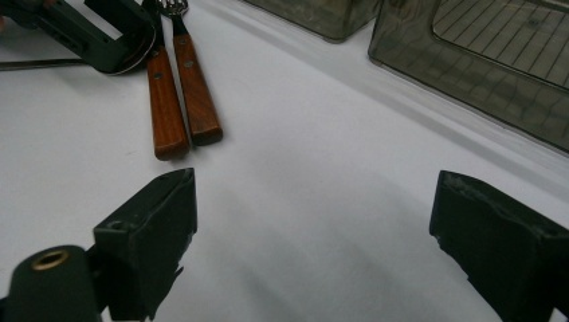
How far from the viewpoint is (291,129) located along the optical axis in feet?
0.533

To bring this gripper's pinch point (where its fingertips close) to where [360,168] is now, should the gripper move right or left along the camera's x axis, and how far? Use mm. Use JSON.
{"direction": "right", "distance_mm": 29}

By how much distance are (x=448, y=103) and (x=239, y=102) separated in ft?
0.414

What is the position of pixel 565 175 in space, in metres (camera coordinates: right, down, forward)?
(0.140, 0.007, 0.144)

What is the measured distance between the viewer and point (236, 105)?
0.571 ft

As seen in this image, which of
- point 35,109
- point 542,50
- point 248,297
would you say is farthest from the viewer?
point 542,50

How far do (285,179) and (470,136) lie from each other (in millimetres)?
106

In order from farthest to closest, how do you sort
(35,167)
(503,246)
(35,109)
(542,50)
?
1. (542,50)
2. (35,109)
3. (35,167)
4. (503,246)

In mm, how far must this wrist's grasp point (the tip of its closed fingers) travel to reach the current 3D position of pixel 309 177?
31

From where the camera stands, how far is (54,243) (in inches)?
4.87

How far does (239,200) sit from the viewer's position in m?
0.136

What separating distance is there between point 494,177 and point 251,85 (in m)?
0.143

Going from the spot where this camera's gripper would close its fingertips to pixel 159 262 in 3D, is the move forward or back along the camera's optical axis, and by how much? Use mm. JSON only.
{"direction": "back", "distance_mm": 48}

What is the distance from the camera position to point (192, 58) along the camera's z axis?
0.607 ft

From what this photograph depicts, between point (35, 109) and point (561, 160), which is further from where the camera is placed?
point (35, 109)

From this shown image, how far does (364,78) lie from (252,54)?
7.8cm

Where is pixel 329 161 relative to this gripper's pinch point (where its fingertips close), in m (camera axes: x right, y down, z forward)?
(0.014, -0.006, 0.037)

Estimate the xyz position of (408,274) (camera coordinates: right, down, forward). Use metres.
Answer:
(0.050, 0.045, 0.116)

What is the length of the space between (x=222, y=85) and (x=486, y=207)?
0.157 metres

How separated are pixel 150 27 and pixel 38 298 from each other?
190mm

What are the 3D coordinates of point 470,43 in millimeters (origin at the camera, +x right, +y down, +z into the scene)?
(136, -86, 211)

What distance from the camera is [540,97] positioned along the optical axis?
0.144 m

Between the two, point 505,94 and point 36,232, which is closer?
point 36,232

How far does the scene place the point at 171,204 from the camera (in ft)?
0.230

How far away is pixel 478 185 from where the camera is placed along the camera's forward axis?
0.074 m

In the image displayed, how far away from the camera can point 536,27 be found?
0.223m

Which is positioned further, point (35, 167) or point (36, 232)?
point (35, 167)
